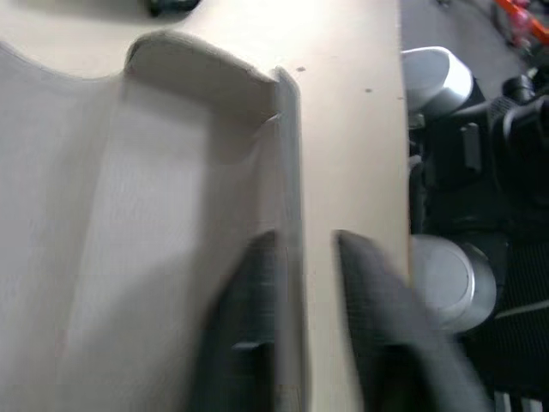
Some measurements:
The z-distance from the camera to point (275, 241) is 9.1 centimetres.
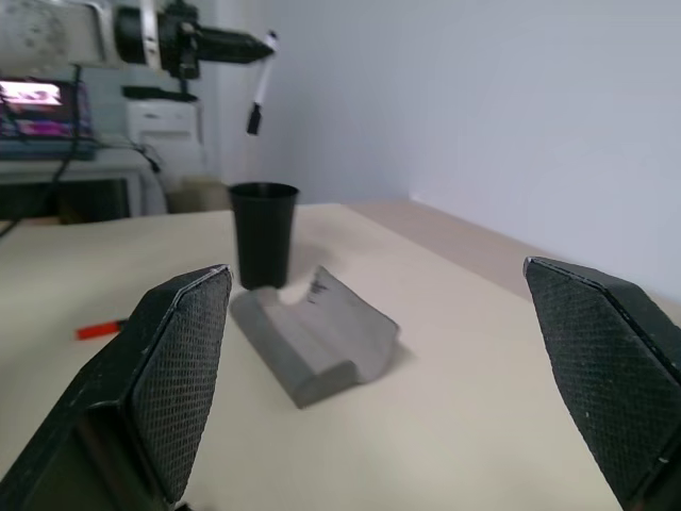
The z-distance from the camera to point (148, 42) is 38.3 centimetres.
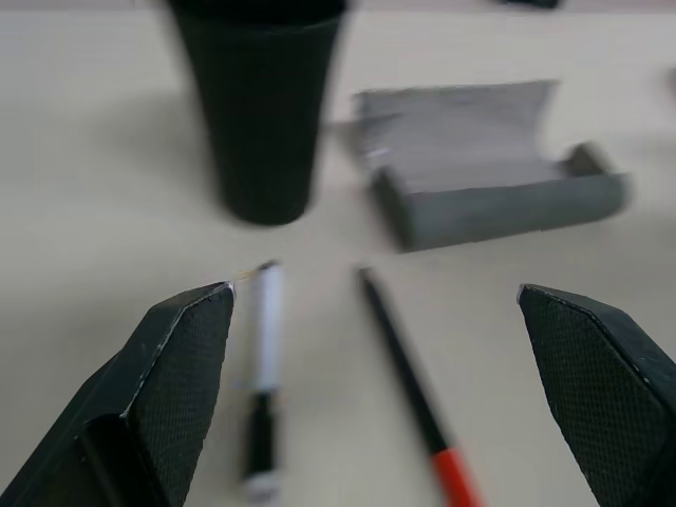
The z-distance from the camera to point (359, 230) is 25.0 centimetres.
